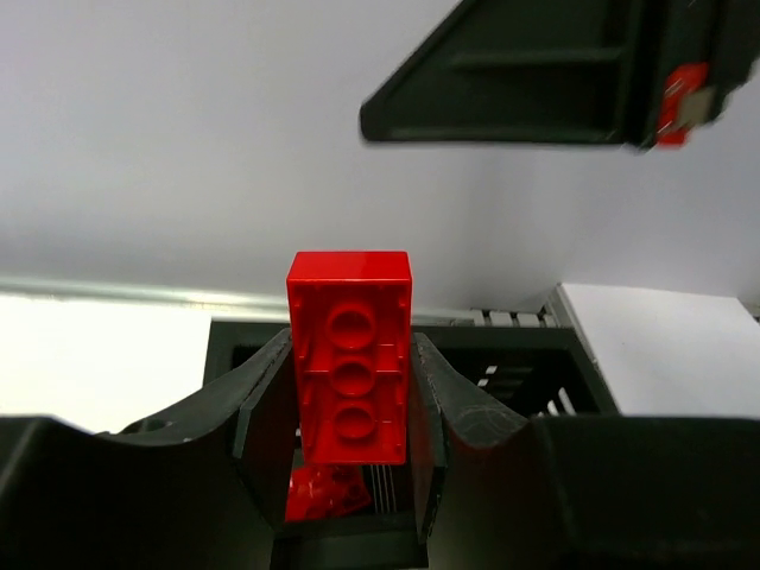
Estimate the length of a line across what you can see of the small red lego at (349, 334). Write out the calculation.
Physical span: about 6.4 cm
Opposite edges: (349, 252), (349, 463)
Apparent span = 463 - 252 = 211 px
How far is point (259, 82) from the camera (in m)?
0.315
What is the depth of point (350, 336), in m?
0.127
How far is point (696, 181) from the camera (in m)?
0.401
